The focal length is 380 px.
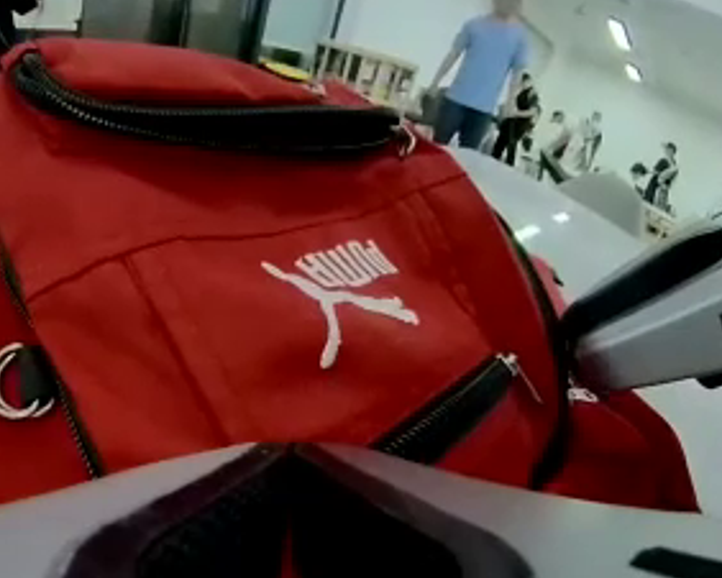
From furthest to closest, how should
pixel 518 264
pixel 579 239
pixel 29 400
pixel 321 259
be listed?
1. pixel 579 239
2. pixel 518 264
3. pixel 321 259
4. pixel 29 400

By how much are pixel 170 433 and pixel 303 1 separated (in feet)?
13.194

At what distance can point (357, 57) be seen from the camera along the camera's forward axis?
7.364 feet

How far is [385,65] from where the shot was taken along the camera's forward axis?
235.1 cm

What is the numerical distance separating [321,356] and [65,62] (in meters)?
0.154

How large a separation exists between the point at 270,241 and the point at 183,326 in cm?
5.3

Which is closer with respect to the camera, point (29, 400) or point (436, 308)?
point (29, 400)

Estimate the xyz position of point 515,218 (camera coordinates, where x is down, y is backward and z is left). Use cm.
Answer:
(-10.8, -60.3, -24.6)

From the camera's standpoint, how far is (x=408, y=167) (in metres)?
0.212

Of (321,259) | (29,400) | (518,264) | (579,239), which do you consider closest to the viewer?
(29,400)

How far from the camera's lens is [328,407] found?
13.9 centimetres

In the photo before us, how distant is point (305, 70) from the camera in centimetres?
347.1

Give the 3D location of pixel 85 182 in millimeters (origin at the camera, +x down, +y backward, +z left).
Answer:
(-38, -114, 99)

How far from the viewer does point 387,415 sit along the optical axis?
0.144 metres

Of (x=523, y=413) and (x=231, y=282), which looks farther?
(x=523, y=413)

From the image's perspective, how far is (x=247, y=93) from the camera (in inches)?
5.79

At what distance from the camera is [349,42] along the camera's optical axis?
3368mm

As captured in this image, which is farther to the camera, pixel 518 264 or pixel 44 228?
pixel 518 264

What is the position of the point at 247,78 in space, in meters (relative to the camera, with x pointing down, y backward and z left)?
(-0.094, -0.151, 0.048)

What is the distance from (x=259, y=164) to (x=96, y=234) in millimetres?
76

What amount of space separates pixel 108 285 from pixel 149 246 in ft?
0.065

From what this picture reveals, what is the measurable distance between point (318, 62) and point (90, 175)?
2.860 meters

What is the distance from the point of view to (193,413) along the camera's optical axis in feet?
0.352
